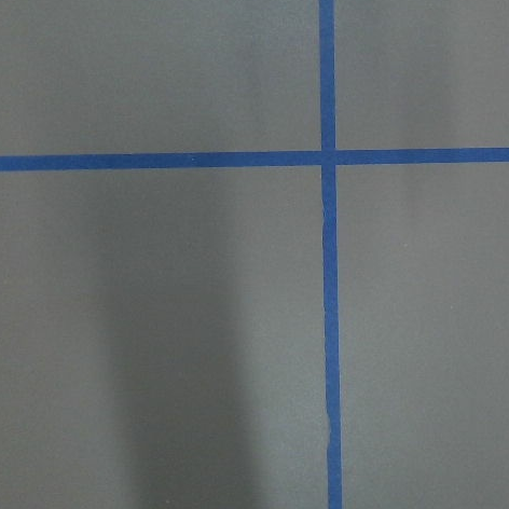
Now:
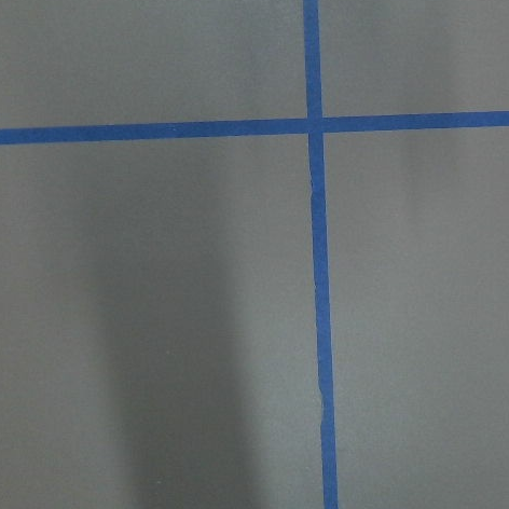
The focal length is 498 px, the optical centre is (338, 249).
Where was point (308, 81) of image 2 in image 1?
[323, 115]
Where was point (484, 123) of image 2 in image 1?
[491, 158]
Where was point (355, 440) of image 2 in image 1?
[360, 463]
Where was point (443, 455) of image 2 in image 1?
[446, 480]
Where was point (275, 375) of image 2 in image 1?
[284, 398]
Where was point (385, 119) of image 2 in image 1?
[396, 152]
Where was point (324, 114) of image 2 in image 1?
[337, 147]
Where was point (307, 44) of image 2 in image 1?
[323, 80]
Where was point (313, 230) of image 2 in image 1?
[324, 258]
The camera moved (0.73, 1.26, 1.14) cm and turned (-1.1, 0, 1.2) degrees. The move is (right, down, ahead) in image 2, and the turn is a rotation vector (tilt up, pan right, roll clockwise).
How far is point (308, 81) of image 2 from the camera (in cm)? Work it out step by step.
In image 1: (323, 115)
Lens distortion: small
With the camera's turn undone = (323, 115) rotated by (1.1, 0, -1.2) degrees = (320, 105)
Parallax in y = 105 - 81 = 24 px
Pixels from centre = 105 - 249 = -144 px
Depth = (focal length × move down - pixels from centre × move ahead) / parallax = (498 × 1.26 - (-144) × 1.14) / 24 = (627.48 - (-164.16)) / 24 = 791.64 / 24 = 33.0 cm
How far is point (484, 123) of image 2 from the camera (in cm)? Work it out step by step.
In image 1: (491, 158)
Lens distortion: small
With the camera's turn undone = (491, 158) rotated by (1.1, 0, -1.2) degrees = (490, 145)
Parallax in y = 145 - 123 = 22 px
Pixels from centre = 145 - 249 = -104 px
Depth = (focal length × move down - pixels from centre × move ahead) / parallax = (498 × 1.26 - (-104) × 1.14) / 22 = (627.48 - (-118.56)) / 22 = 746.04 / 22 = 33.9 cm
